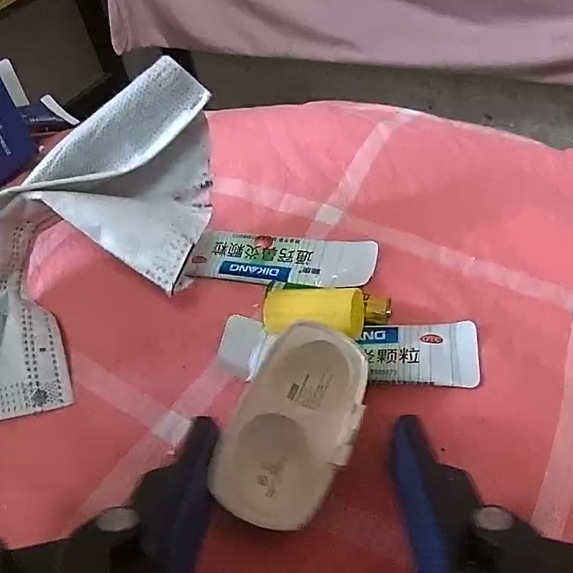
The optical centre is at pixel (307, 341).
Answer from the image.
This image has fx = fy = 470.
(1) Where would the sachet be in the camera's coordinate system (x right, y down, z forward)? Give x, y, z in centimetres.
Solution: (3.2, 1.2, 13.5)
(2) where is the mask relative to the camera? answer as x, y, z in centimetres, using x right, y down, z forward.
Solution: (-6.1, -4.8, 13.8)
